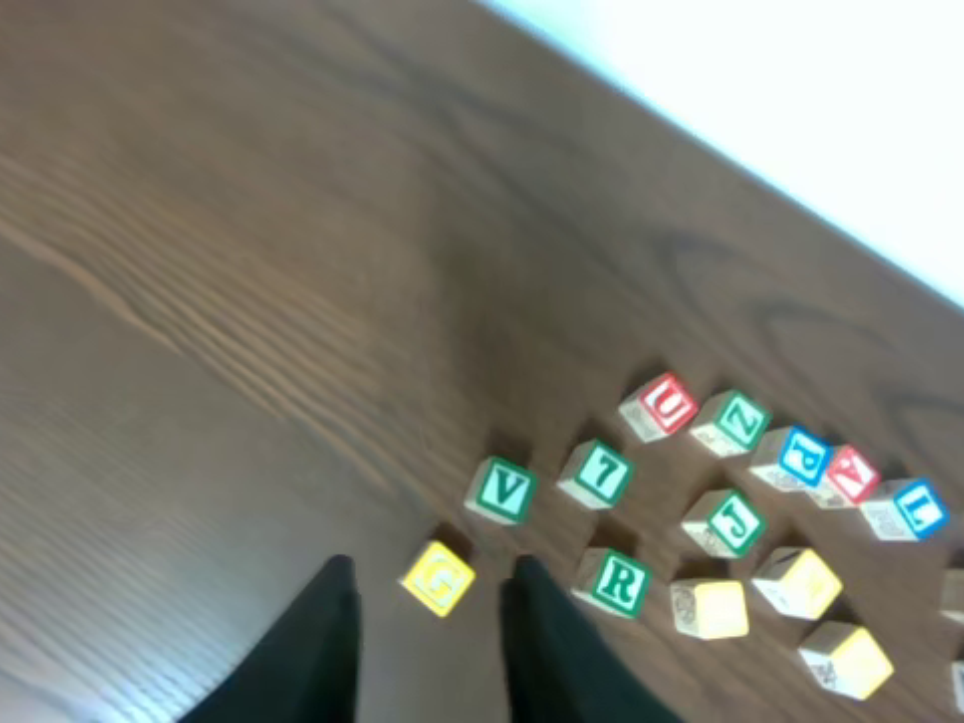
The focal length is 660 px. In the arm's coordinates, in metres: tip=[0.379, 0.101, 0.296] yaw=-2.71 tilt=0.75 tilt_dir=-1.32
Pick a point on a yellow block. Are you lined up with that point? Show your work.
Yellow block: at (440, 579)
Going straight down, the gripper lands at: (335, 561)
Offset right in the image ≈ 0.057 m
Offset up in the image ≈ -0.008 m
Image right, in the arm's axes = (cos(yaw), sin(yaw)) = (cos(-2.71), sin(-2.71)) = (-0.908, -0.418)
Image up, in the arm's axes = (-sin(yaw), cos(yaw)) = (0.418, -0.908)
Move = offset right × image right + offset up × image up = 0.057 × (-0.908, -0.418) + (-0.008) × (0.418, -0.908) = (-0.055, -0.017) m
Goal = tip + move = (0.379, 0.101) + (-0.055, -0.017) = (0.324, 0.084) m
Length of the move = √((-0.055)² + (-0.017)²) = 0.058 m
Lined up (within 0.02 m)? 0.058 ≥ 0.02, so no
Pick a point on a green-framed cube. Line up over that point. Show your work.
Green-framed cube: at (595, 474)
Going straight down, the gripper lands at: (335, 561)
Offset right in the image ≈ 0.148 m
Offset up in the image ≈ 0.051 m
Image right, in the arm's axes = (cos(yaw), sin(yaw)) = (cos(-2.71), sin(-2.71)) = (-0.908, -0.418)
Image up, in the arm's axes = (-sin(yaw), cos(yaw)) = (0.418, -0.908)
Move = offset right × image right + offset up × image up = 0.148 × (-0.908, -0.418) + 0.051 × (0.418, -0.908) = (-0.113, -0.108) m
Goal = tip + move = (0.379, 0.101) + (-0.113, -0.108) = (0.266, -0.007) m
Length of the move = √((-0.113)² + (-0.108)²) = 0.156 m
Lined up to begin with (within 0.02 m)? 0.156 ≥ 0.02, so no
